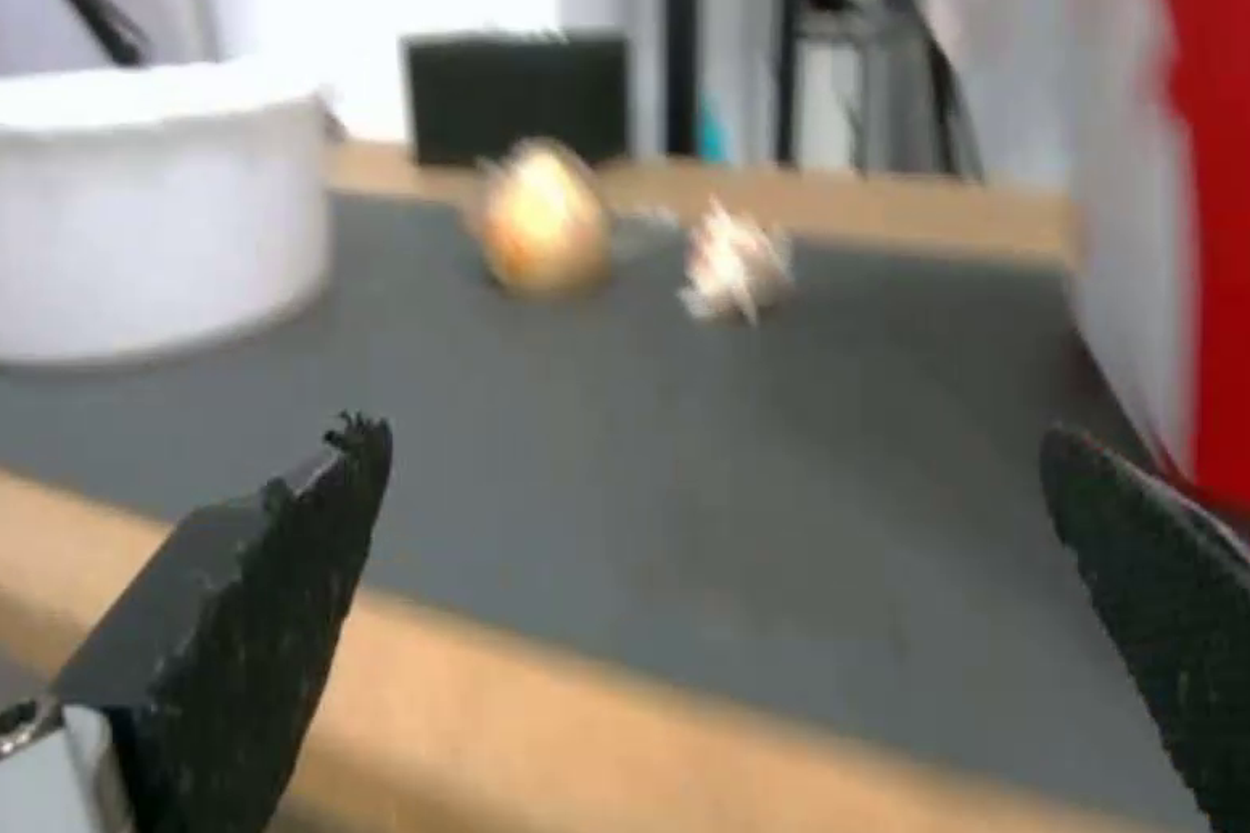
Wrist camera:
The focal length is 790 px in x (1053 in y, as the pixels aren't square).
Input: Judging from the image, how far is the white bowl near x=103, y=216 from the black tissue box near x=485, y=90?
Output: I'd say 455 mm.
Input: Please tell me how long the black tissue box near x=485, y=90 is.
Output: It comes to about 221 mm.
Input: Which has the larger distance to the camera, the white bowl near x=103, y=216 or the black tissue box near x=485, y=90?
Output: The black tissue box is farther.
